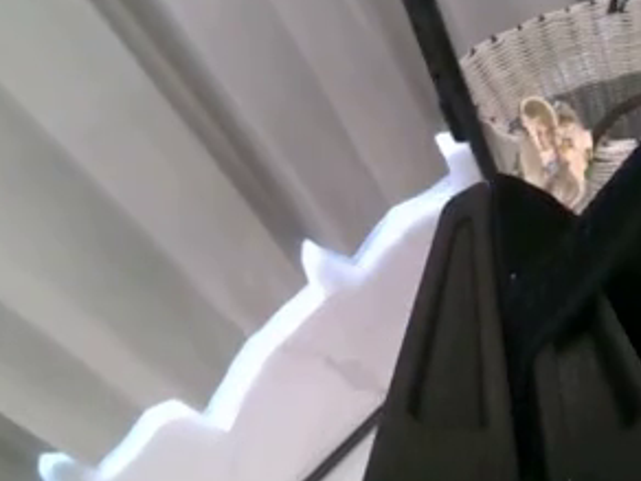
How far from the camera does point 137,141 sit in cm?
114.1

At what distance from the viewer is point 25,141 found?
41.87 inches

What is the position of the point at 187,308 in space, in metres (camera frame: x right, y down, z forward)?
(-0.228, 0.122, 1.319)

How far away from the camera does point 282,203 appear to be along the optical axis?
134.9 cm

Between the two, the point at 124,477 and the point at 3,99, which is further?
the point at 124,477

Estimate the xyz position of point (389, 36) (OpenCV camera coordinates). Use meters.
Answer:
(0.127, -0.366, 1.268)

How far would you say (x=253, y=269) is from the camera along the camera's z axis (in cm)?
136.2

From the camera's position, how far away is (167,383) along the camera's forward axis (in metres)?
1.363

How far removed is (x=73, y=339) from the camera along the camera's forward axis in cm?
123.4

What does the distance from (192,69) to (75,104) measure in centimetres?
17.7

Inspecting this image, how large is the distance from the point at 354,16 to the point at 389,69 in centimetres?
12.7

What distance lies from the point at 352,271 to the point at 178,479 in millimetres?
489

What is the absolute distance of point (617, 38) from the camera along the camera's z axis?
3.224ft

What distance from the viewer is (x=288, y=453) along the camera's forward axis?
4.079 ft

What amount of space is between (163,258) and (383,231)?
0.439m

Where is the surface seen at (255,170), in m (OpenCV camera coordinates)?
(-0.108, -0.123, 1.289)

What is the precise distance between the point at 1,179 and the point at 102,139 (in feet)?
0.473

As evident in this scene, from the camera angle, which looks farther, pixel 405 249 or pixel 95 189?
pixel 405 249

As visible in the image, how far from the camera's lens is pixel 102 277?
120.6 cm

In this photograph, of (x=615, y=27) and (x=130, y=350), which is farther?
(x=130, y=350)

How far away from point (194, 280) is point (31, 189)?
0.316 metres
